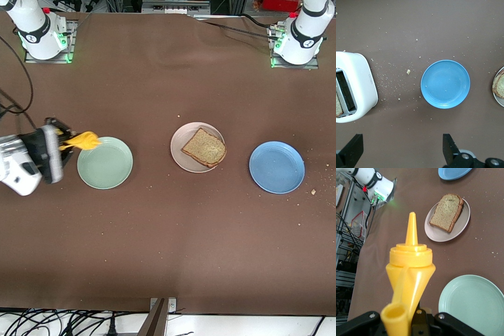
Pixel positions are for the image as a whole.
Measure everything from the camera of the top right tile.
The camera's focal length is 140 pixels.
1. Range to the blue plate at (445, 84)?
559 millimetres.
2. How far should the hand move laterally to line up with the blue plate at (445, 84)?
147 millimetres to the right.
3. Up or down in the image to point at the blue plate at (445, 84)?
Up.
